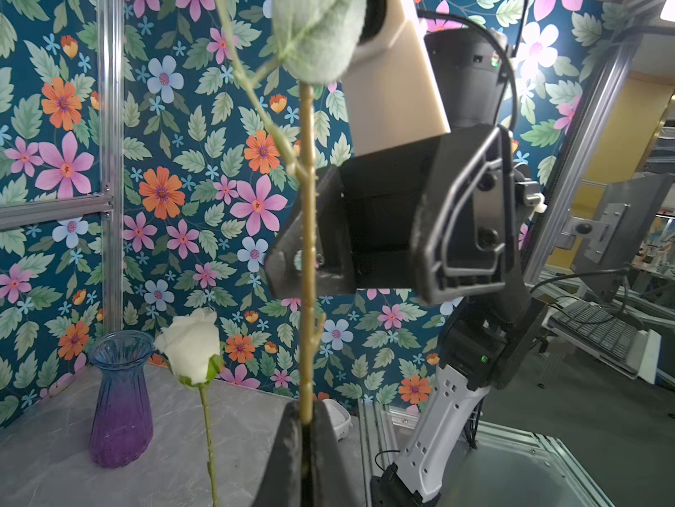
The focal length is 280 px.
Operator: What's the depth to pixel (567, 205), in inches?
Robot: 26.2 inches, roughly.
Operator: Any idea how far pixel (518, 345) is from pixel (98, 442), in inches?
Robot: The distance is about 28.1 inches.
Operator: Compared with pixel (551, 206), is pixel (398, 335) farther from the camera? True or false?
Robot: true
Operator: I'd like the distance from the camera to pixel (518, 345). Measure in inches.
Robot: Somewhere near 15.3 inches.
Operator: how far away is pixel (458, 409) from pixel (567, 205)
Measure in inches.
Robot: Just about 20.0 inches.
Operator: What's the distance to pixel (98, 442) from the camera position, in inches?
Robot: Somewhere near 18.8 inches.
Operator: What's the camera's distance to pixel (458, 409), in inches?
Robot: That's 16.4 inches.
